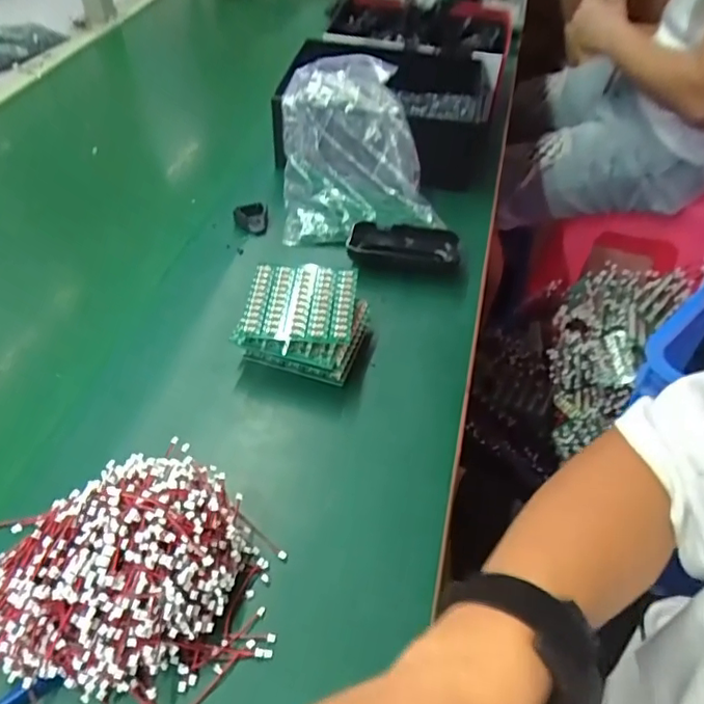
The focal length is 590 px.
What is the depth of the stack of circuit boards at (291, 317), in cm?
49.4
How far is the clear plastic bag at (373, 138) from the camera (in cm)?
62.6
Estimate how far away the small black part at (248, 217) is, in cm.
62.3
